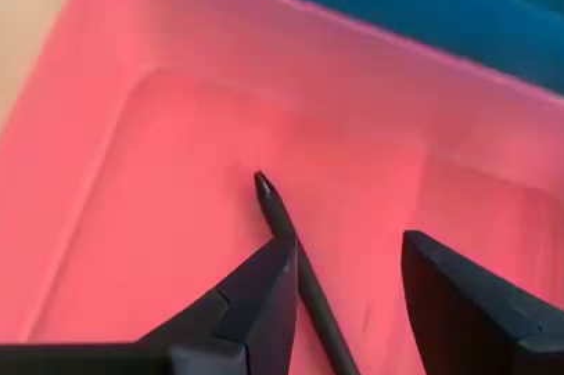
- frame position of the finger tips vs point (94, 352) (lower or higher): Higher
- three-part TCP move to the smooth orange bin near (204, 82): Left by 0.064 meters; up by 0.020 meters; forward by 0.125 meters
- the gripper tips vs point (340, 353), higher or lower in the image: Higher
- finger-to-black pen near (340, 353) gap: 0.103 meters
